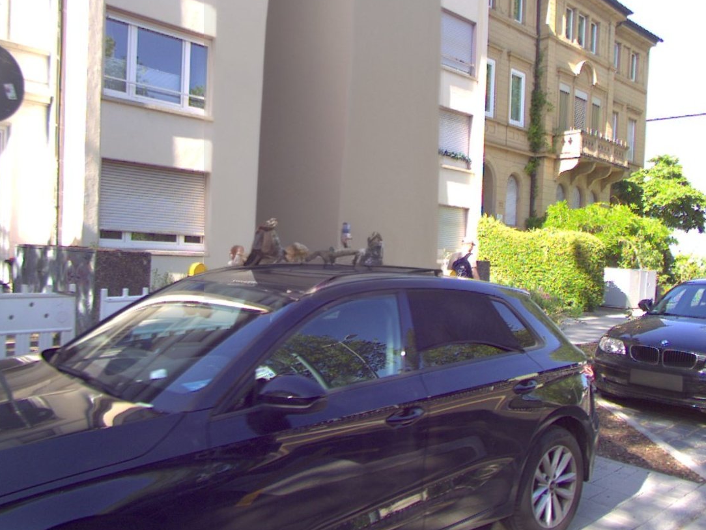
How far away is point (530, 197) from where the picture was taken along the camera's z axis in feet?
81.1

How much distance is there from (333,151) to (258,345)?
41.1ft

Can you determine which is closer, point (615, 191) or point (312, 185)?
point (312, 185)

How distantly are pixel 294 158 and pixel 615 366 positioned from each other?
10768 mm

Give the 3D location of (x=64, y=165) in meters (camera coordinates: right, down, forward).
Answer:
(-5.63, -1.87, 12.20)

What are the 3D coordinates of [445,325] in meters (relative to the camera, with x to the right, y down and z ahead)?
(0.44, 0.28, 3.18)

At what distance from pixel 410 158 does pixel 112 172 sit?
8.94 m

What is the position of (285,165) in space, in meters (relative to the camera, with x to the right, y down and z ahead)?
(-1.60, -2.23, 15.05)

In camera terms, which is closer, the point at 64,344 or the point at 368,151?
the point at 64,344

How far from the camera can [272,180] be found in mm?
15760

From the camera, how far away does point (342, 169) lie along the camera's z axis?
17.4 m

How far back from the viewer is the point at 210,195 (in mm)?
13861

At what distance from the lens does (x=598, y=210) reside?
23.3 m

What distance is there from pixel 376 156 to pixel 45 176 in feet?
29.9

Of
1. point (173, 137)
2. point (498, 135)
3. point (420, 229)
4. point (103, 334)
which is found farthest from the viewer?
point (498, 135)

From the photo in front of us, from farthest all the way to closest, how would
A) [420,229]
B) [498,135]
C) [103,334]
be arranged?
[498,135]
[420,229]
[103,334]

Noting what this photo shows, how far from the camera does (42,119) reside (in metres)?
12.0

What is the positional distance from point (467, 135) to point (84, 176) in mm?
12549

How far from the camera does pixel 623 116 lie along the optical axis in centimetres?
3021

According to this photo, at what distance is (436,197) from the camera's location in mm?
19299

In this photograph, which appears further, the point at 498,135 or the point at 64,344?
the point at 498,135

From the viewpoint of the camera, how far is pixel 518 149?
24.0 meters

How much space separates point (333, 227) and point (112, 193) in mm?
6617
